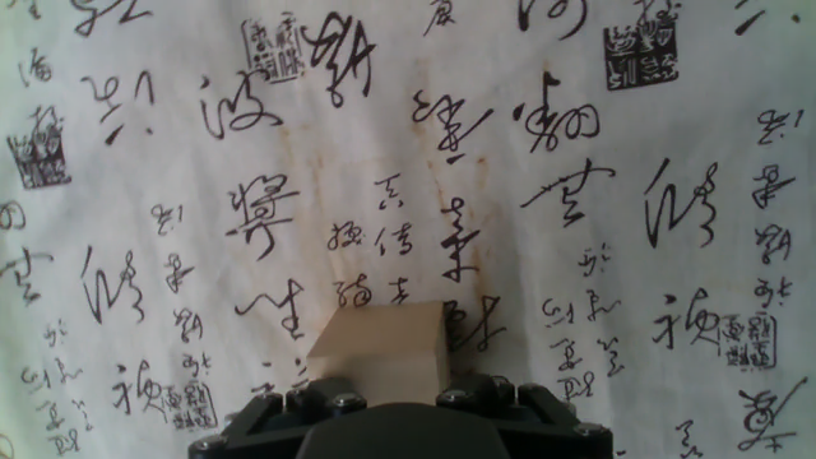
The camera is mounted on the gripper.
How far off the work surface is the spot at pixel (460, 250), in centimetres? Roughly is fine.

0 centimetres

